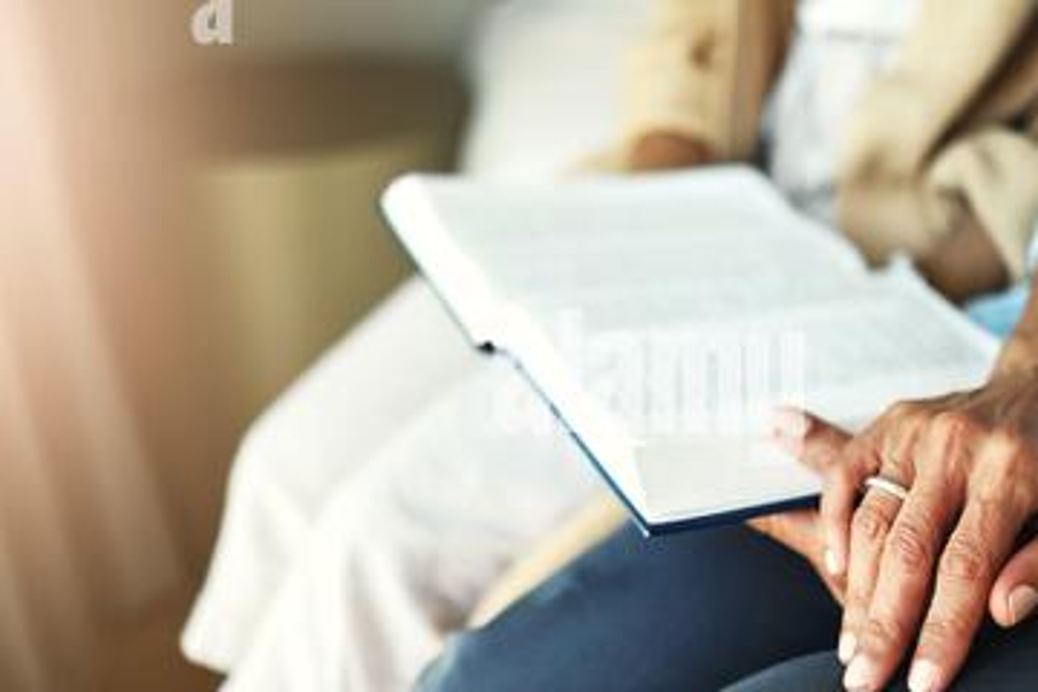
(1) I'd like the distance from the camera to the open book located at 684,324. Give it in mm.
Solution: Roughly 879 mm.
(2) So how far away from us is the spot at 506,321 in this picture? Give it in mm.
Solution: Maybe 854 mm.
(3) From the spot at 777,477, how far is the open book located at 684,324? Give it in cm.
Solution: That's roughly 12.2 cm.
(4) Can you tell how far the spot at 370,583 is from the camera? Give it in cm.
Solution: The depth is 97.0 cm.
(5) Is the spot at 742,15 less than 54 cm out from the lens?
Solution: No.
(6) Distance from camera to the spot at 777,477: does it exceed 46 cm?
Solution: Yes.
